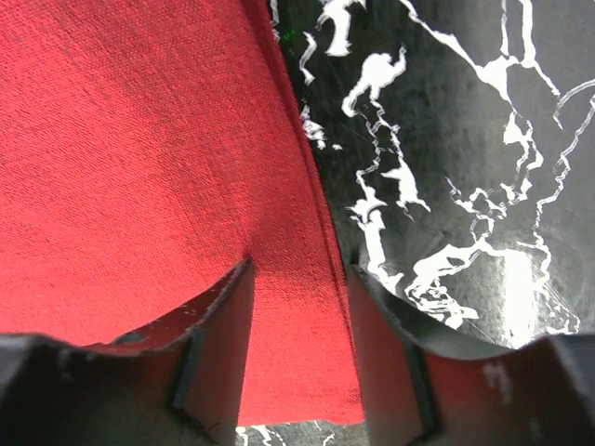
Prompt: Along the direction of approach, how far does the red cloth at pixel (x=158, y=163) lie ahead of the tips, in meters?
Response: Looks like 0.020 m.

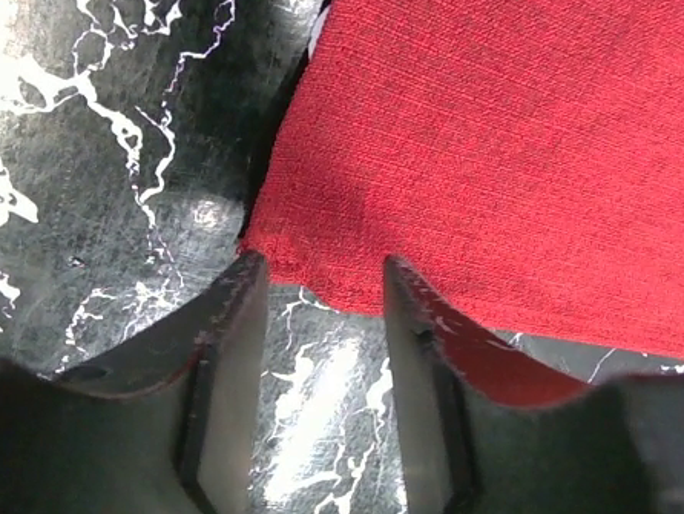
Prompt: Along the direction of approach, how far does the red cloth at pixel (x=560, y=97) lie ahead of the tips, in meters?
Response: Looks like 0.051 m.

